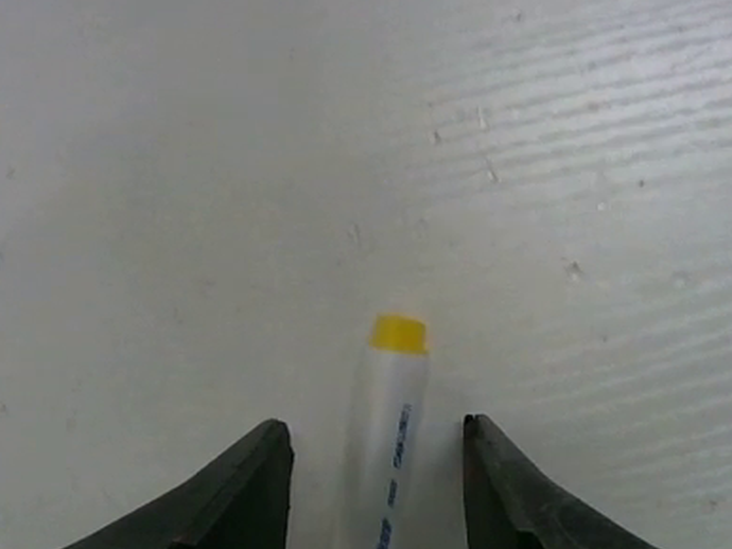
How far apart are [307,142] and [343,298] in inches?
1.34

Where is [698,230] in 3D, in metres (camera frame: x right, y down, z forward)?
(0.066, -0.009, 0.146)

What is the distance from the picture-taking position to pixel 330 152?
16.1 cm

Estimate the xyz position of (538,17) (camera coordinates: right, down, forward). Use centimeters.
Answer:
(3.5, -5.2, 15.5)

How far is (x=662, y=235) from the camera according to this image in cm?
14.7

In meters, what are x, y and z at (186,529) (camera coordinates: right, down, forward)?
(-0.022, 0.031, 0.089)

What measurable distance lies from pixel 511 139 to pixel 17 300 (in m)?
0.115

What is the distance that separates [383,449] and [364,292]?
0.033 m

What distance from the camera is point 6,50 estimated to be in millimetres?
178

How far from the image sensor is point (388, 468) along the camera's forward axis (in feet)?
0.489

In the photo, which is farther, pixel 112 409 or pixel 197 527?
pixel 112 409

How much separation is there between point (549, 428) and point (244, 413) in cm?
6.4

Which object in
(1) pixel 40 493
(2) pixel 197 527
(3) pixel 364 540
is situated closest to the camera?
(2) pixel 197 527

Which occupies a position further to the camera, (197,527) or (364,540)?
(364,540)

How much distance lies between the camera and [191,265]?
0.542ft

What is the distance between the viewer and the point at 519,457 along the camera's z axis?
116 millimetres

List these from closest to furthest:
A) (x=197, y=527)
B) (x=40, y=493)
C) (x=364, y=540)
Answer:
(x=197, y=527) < (x=364, y=540) < (x=40, y=493)

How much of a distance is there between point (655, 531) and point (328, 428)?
70 millimetres

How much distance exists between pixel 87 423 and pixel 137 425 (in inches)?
0.47

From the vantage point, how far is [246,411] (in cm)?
16.1

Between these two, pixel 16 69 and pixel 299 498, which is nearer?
pixel 299 498

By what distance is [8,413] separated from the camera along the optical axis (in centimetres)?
17.1

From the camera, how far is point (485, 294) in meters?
0.153
